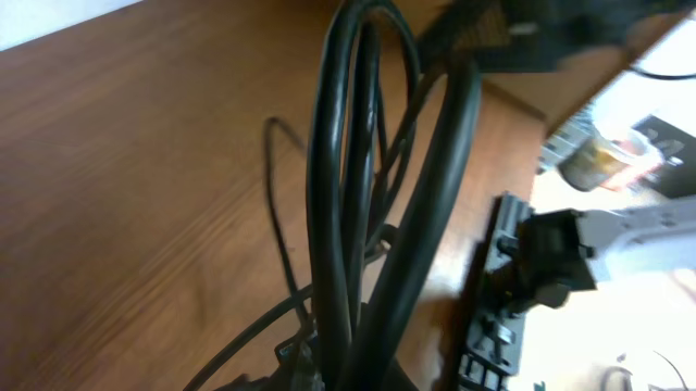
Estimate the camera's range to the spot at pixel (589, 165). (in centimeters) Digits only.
210.3
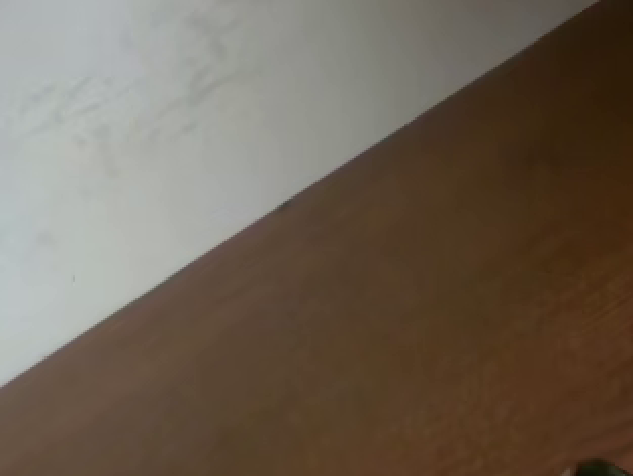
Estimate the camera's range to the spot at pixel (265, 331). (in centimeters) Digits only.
47.6
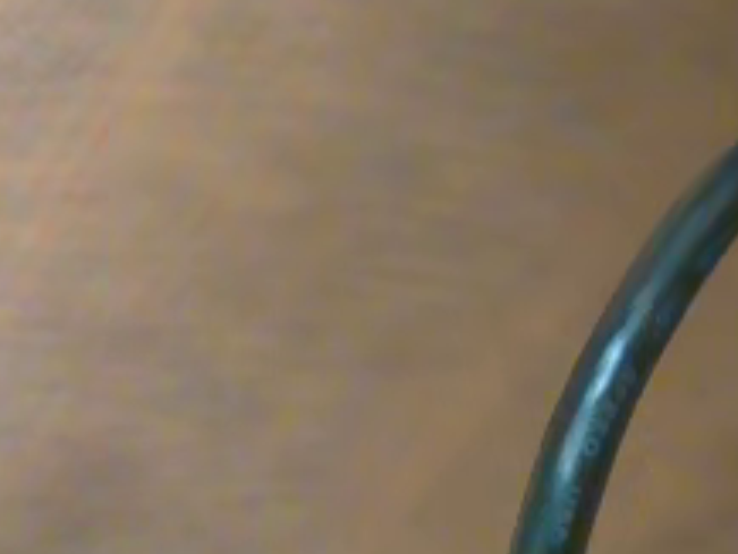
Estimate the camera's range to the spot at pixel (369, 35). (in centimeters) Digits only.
20.3
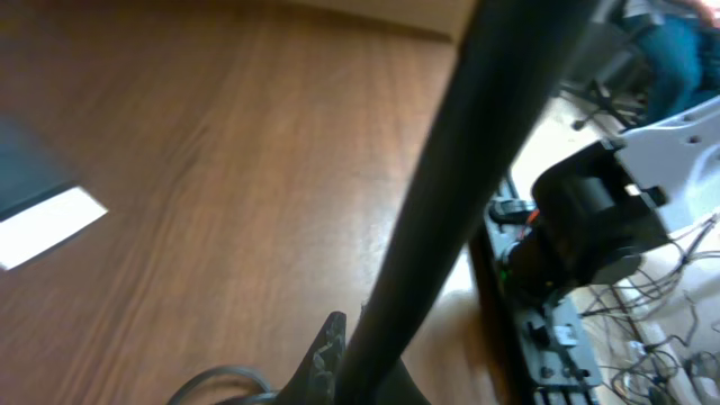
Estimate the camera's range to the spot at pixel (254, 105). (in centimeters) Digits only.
48.0
